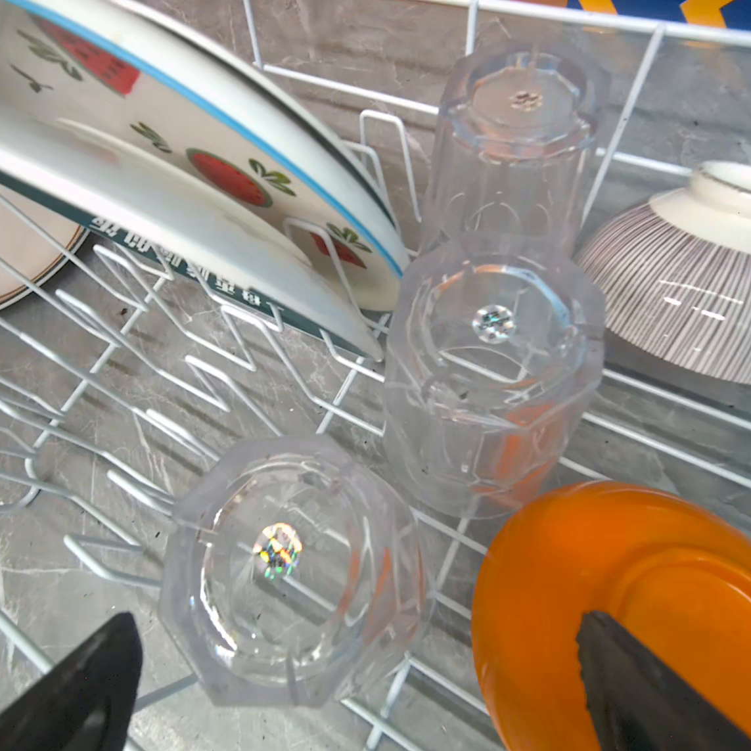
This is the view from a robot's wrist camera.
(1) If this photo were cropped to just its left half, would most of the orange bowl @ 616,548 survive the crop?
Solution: no
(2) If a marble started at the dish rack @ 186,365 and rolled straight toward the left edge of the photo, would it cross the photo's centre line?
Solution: no
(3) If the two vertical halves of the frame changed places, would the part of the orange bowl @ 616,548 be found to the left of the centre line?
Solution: yes
